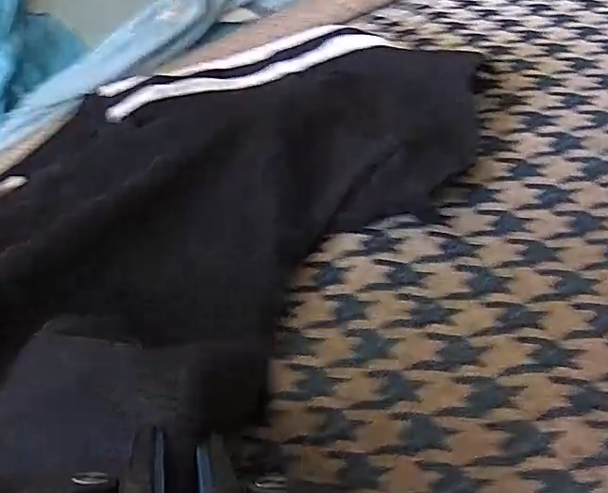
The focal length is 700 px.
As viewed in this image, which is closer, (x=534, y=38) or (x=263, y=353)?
(x=263, y=353)

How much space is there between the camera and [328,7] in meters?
0.468

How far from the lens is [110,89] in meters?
0.436

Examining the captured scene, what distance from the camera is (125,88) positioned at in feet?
1.416

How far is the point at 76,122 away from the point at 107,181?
0.286ft

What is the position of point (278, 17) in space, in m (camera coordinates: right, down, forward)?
(-0.013, -0.157, 0.468)

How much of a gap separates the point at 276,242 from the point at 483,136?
11.5 cm

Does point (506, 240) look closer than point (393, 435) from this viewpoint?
No

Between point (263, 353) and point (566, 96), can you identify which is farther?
point (566, 96)

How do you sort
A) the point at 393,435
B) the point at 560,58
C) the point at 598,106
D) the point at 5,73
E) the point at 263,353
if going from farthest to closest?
1. the point at 5,73
2. the point at 560,58
3. the point at 598,106
4. the point at 263,353
5. the point at 393,435

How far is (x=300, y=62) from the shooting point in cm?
40.0

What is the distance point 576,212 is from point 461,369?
0.087 metres

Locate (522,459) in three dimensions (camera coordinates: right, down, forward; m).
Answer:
(0.067, 0.062, 0.197)

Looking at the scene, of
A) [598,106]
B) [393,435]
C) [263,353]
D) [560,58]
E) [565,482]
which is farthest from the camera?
[560,58]

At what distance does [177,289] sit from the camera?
29.0cm

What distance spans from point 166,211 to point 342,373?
0.120 metres

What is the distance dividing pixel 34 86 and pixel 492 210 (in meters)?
0.330

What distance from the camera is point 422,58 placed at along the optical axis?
33.8 centimetres

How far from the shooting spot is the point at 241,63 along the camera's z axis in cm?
42.7

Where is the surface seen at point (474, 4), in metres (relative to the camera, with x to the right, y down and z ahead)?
(0.113, -0.154, 0.426)

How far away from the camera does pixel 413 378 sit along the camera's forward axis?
23.6 cm

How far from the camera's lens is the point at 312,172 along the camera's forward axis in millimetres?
315
